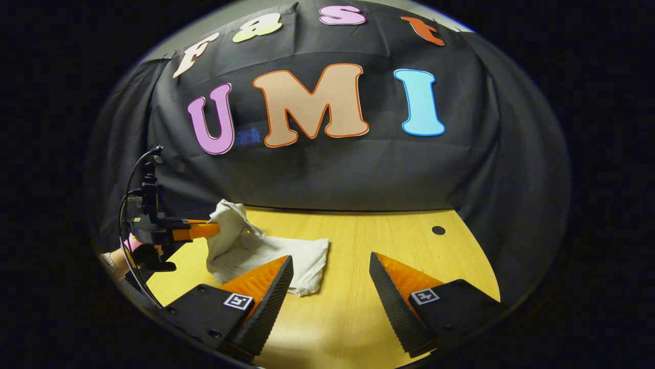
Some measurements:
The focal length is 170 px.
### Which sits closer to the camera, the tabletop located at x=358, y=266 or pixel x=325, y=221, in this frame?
The tabletop located at x=358, y=266

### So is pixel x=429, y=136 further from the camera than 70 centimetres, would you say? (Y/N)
N

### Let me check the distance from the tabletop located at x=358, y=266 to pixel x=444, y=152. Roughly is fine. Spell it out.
Fifty-three centimetres

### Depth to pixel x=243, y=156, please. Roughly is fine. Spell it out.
Fifty-eight centimetres

